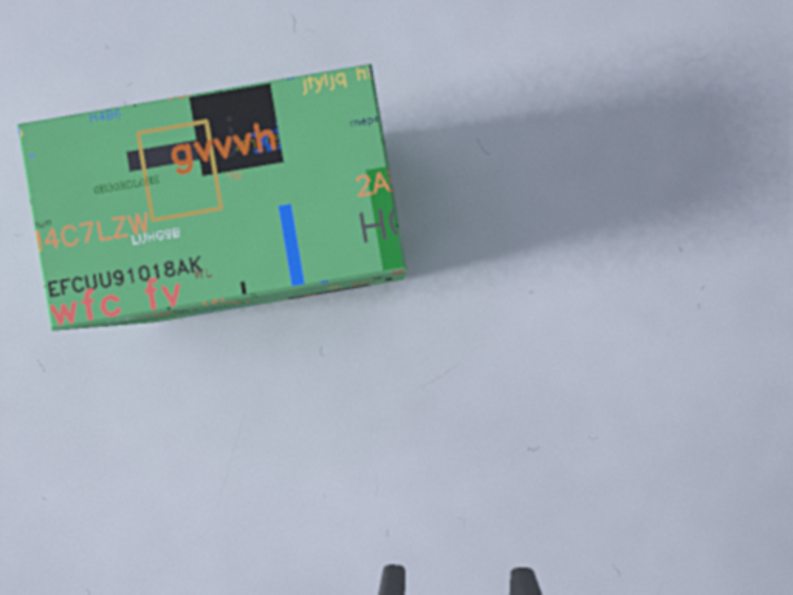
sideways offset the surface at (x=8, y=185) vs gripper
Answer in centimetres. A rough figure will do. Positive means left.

14

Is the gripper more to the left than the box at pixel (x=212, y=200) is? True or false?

false

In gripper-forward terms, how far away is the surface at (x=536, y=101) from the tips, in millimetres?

132

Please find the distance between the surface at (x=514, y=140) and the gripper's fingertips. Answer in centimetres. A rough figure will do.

15

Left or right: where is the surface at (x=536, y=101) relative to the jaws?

right

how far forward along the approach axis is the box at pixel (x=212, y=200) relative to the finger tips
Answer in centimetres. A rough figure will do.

5

